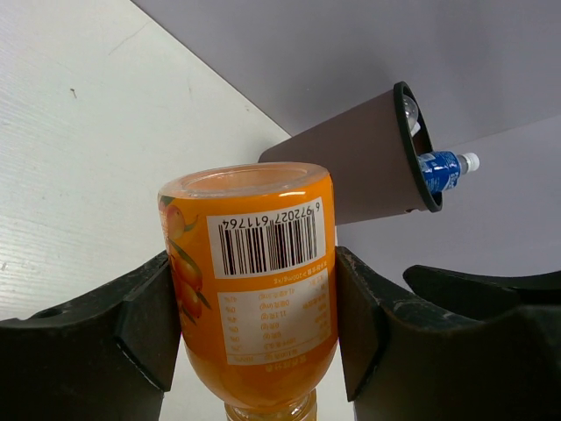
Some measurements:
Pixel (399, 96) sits 44 cm from the camera.
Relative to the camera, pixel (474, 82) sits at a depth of 58 cm.
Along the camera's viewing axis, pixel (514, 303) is 22 cm out.
